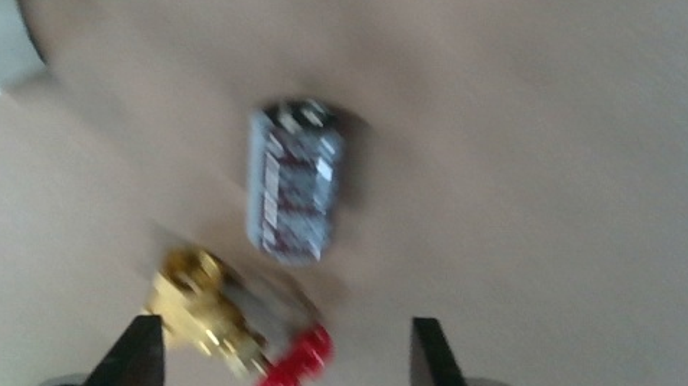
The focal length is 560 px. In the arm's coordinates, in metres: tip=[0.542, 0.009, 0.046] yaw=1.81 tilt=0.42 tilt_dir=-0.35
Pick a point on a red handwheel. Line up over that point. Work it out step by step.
Red handwheel: at (283, 382)
Spot straight below the gripper: (326, 254)
Offset right in the image ≈ -0.007 m
Offset up in the image ≈ -0.029 m
Image right, in the arm's axes = (cos(yaw), sin(yaw)) = (cos(1.81), sin(1.81)) = (-0.237, 0.972)
Image up, in the arm's axes = (-sin(yaw), cos(yaw)) = (-0.972, -0.237)
Move = offset right * image right + offset up * image up = -0.007 * (-0.237, 0.972) + (-0.029) * (-0.972, -0.237) = (0.030, 0.000) m
Target = tip + move = (0.542, 0.009) + (0.030, 0.000) = (0.572, 0.009) m
Length of the move = sqrt(0.030^2 + 0.000^2) = 0.030 m
Lined up before moving (within 0.02 m)? 0.030 >= 0.02, so no
